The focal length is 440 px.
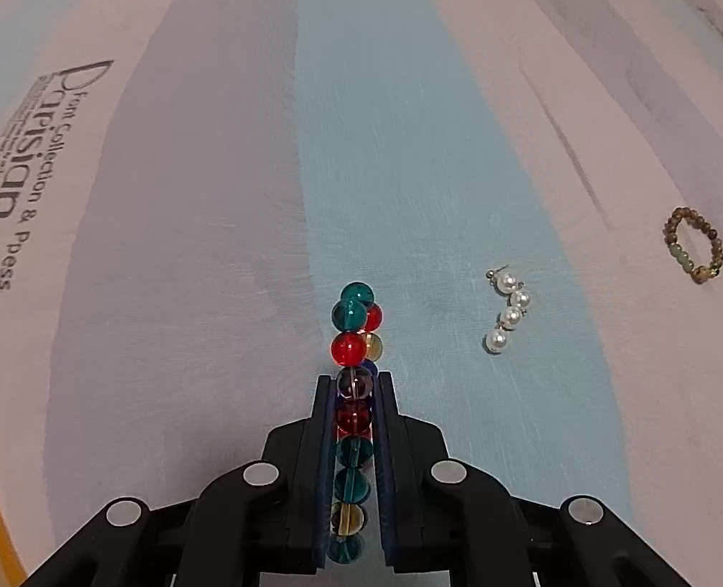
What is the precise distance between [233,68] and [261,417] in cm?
27.8

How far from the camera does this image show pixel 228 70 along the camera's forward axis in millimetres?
317

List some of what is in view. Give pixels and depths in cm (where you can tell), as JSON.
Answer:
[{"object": "striped bedsheet", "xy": [392, 101], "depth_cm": 30.3}, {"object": "brown wooden bead bracelet", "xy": [694, 245]}]

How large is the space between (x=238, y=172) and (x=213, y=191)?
0.80 inches

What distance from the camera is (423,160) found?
0.901ft

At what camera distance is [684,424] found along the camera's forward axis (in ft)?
0.65

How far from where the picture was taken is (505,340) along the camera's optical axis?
8.42 inches

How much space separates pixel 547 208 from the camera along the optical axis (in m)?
0.26

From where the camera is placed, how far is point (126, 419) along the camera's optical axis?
18.7 cm

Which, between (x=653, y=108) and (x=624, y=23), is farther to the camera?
(x=624, y=23)

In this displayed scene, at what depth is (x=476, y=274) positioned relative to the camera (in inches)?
9.25

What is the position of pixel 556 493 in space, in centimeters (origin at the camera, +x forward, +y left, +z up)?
(18.3, -9.4, -9.7)

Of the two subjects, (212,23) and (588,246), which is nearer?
(588,246)

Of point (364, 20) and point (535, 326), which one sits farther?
point (364, 20)

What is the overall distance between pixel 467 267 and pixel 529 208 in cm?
6.6

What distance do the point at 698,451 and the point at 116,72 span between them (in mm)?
526

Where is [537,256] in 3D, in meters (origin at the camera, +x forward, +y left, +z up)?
(0.243, -0.102, 0.021)

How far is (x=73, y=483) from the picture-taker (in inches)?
6.63
